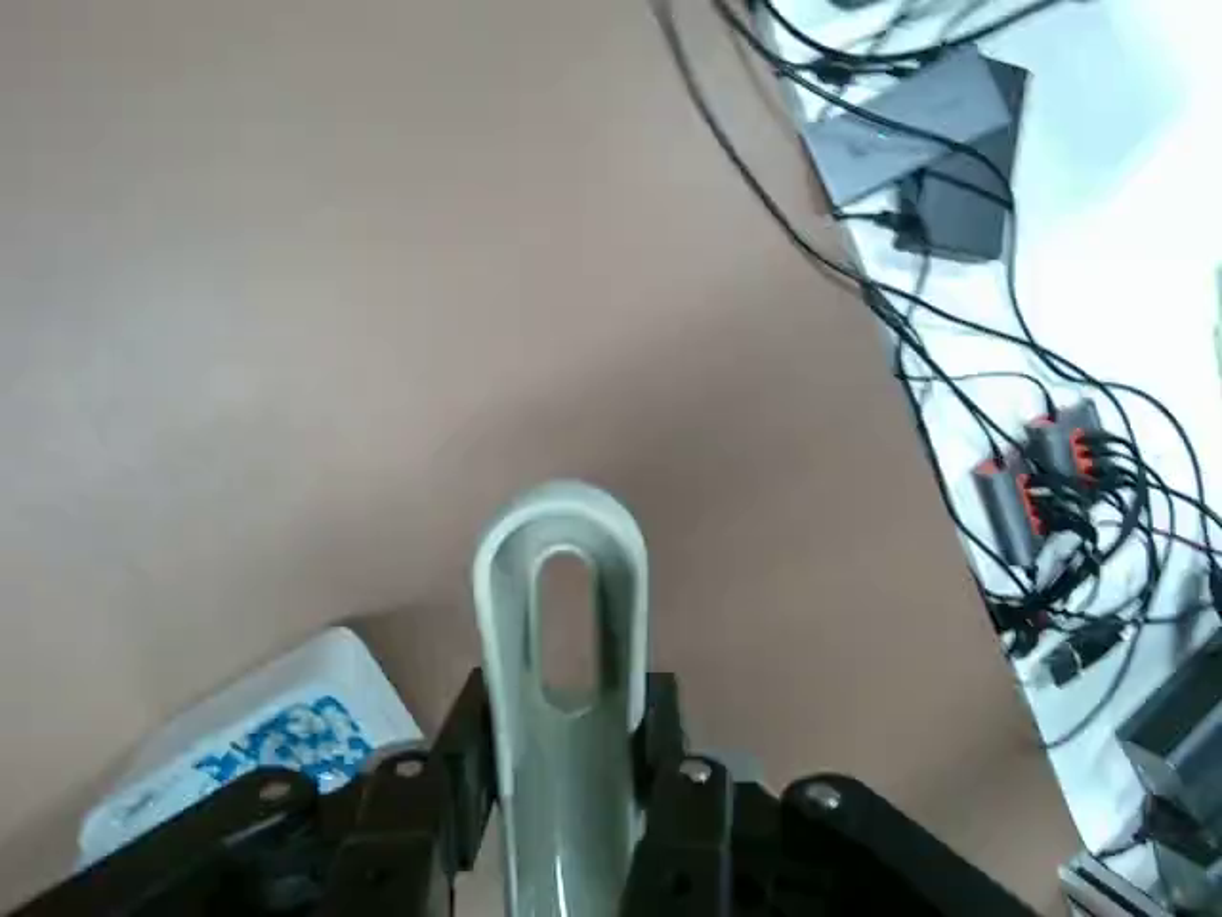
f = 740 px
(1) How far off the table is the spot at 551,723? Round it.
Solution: 39cm.
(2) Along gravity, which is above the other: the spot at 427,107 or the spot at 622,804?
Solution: The spot at 622,804.
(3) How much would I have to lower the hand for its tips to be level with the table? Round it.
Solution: 38cm.
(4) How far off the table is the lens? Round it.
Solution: 52cm.
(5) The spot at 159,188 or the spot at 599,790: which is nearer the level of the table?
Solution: The spot at 159,188.
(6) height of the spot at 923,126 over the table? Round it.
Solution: 4cm.
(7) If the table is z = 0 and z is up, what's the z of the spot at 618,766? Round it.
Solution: 40cm.
